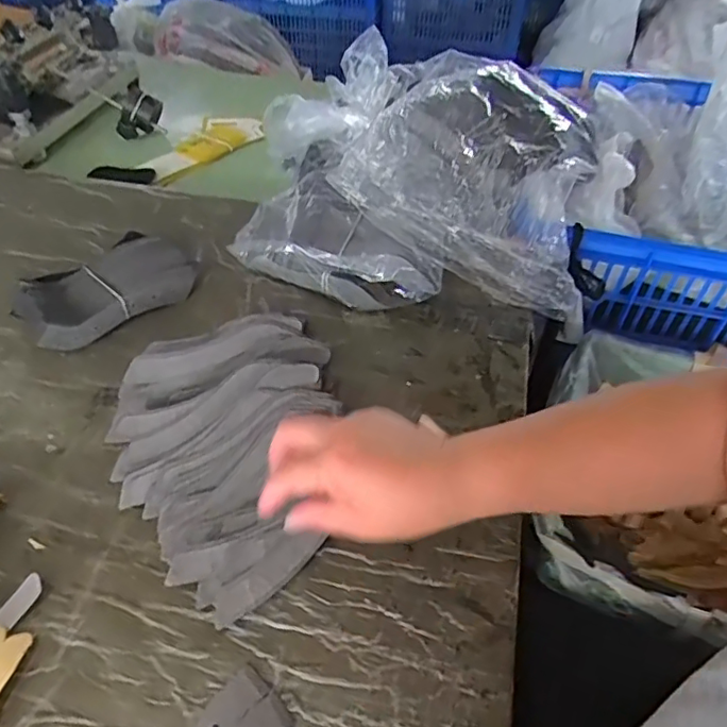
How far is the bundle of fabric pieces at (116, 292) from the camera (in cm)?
63.4
